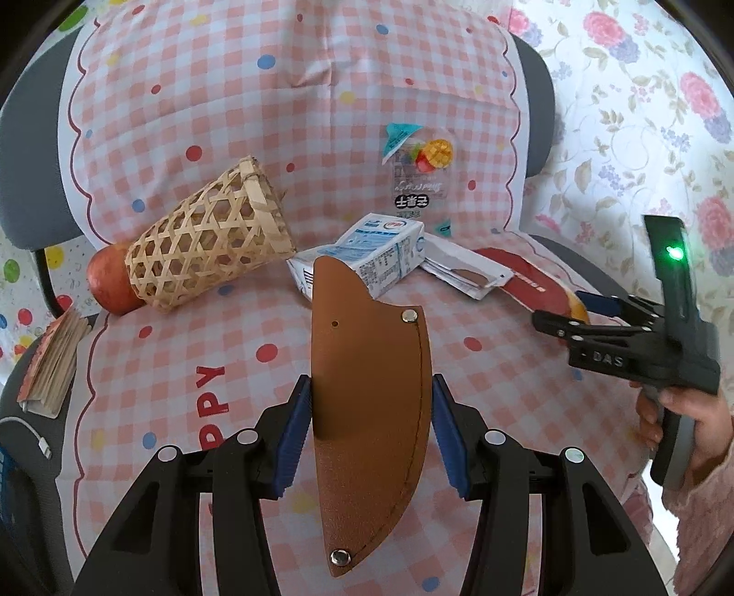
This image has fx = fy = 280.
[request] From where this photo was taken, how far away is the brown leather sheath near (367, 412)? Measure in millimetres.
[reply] 101 millimetres
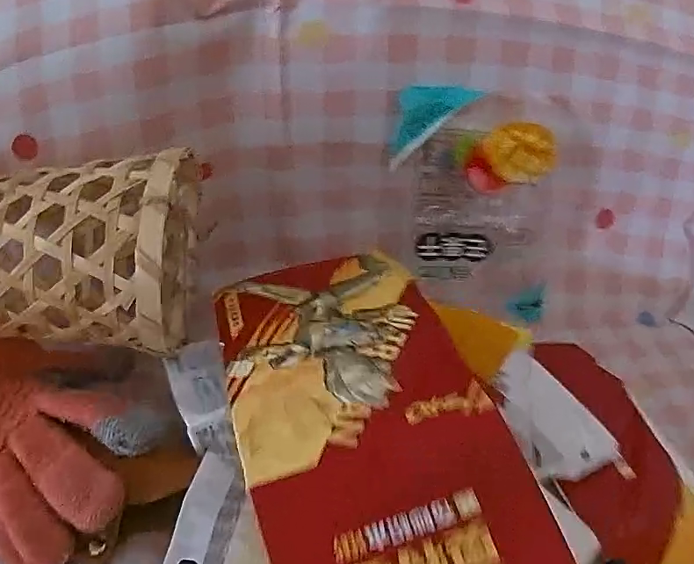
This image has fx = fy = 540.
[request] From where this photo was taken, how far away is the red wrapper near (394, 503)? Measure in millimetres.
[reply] 140 millimetres
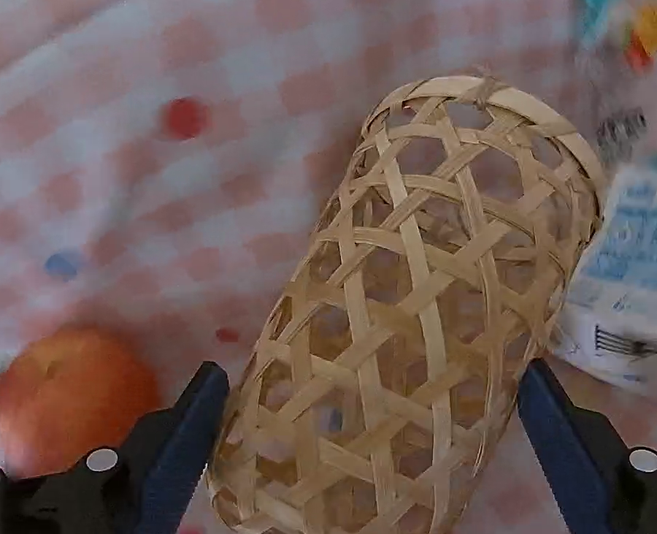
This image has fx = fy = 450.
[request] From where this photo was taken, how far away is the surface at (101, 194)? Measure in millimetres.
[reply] 141 millimetres
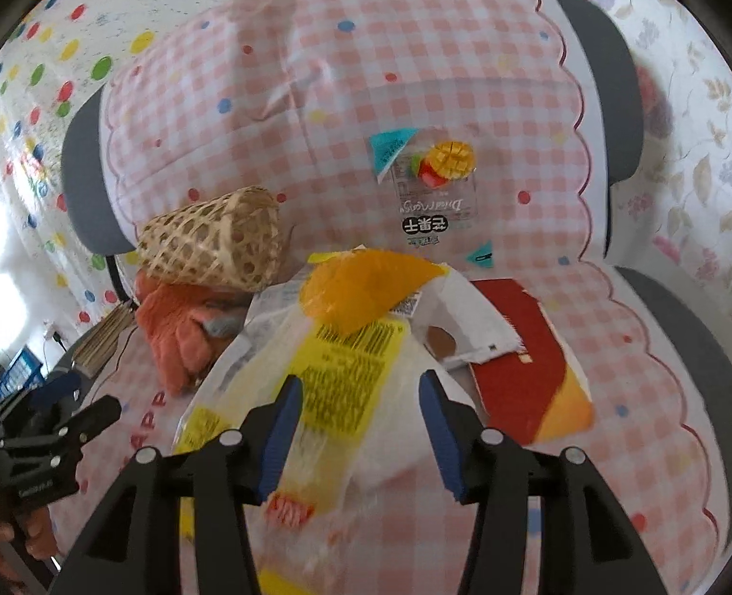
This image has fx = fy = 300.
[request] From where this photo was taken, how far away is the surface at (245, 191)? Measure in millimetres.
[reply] 207 millimetres
